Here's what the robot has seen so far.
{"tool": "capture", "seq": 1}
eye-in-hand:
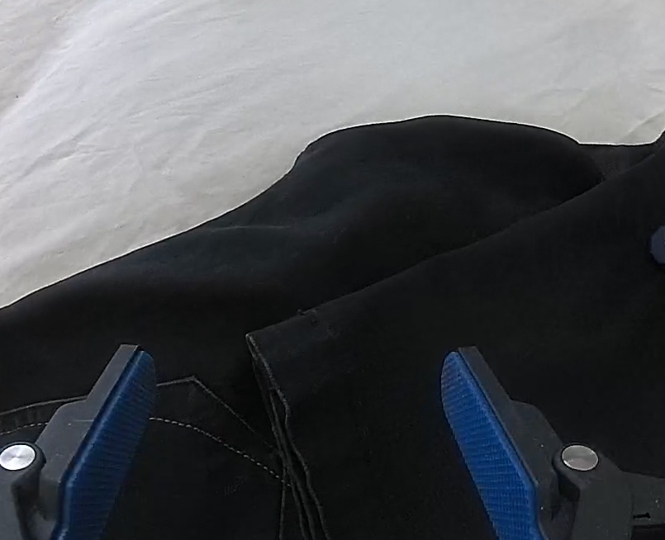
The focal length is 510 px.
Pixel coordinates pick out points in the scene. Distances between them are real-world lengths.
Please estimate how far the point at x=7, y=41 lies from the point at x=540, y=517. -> around 15.4 inches
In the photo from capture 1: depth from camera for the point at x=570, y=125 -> around 11.2 inches
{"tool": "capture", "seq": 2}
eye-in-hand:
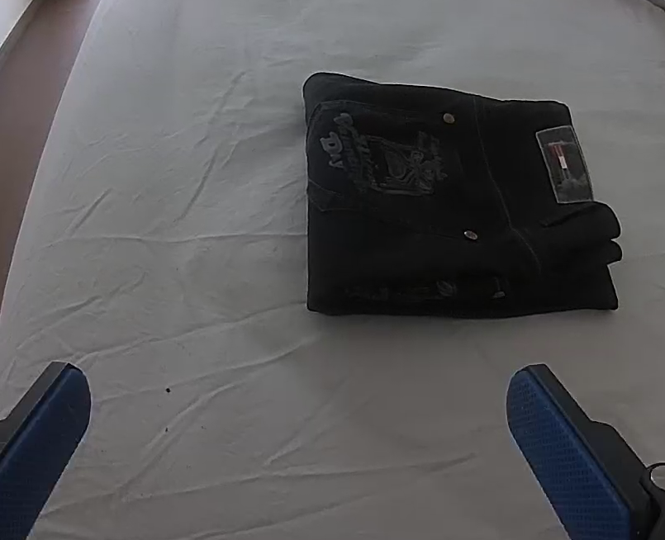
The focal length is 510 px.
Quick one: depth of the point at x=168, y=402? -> around 11.9 inches
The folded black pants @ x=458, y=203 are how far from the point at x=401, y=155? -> around 2.3 inches
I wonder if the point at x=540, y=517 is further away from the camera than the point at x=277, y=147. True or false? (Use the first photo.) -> false
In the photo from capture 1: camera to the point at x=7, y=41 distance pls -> around 11.2 inches
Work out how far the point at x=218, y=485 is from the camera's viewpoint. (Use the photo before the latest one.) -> around 7.0 inches
